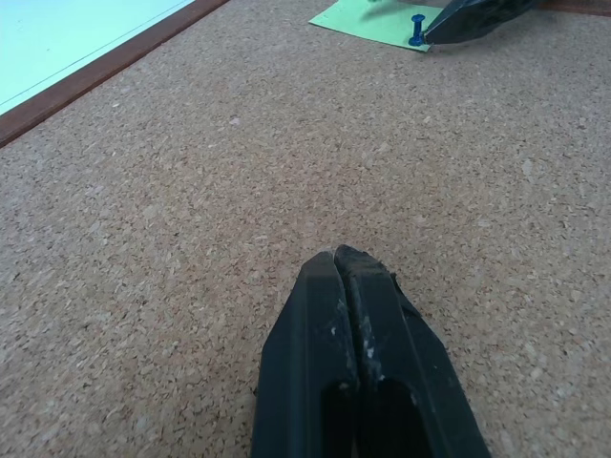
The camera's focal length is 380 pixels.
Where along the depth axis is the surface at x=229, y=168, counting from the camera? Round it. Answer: The distance from the camera to the surface at x=229, y=168 is 14 centimetres.
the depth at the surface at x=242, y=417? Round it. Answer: In camera coordinates, the surface at x=242, y=417 has a depth of 8 centimetres.
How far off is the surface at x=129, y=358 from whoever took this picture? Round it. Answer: The distance from the camera to the surface at x=129, y=358 comes out to 9 centimetres.
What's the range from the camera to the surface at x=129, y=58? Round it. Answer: The surface at x=129, y=58 appears at a camera distance of 19 centimetres.
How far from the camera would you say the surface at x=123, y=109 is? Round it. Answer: In this image, the depth of the surface at x=123, y=109 is roughly 16 centimetres.
